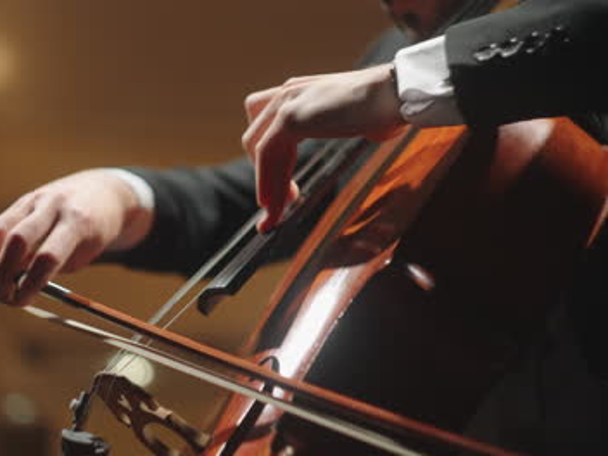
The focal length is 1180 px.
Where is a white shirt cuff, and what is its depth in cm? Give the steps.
Location: (427, 85)
Opposite edges: (417, 44), (436, 125)
Size in pixels = sqrt((436 - 417)^2 + (125 - 44)^2) = 83 px
Physical size: about 8.0 cm
Distance = focal length * physical size / size in pixels = 1180 * 8.0 / 83 = 113.7 cm
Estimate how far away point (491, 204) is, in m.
1.18
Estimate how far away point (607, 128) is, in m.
1.23
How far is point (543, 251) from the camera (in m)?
1.17
